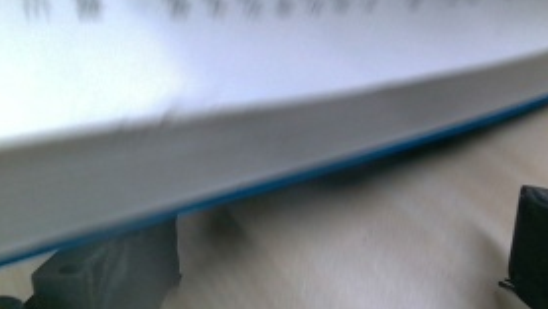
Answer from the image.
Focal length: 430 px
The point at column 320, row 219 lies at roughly 0.112 metres from the camera.
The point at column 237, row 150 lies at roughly 0.077 metres from the camera.
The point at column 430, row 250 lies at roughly 0.105 metres from the camera.
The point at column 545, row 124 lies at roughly 0.123 metres from the camera.
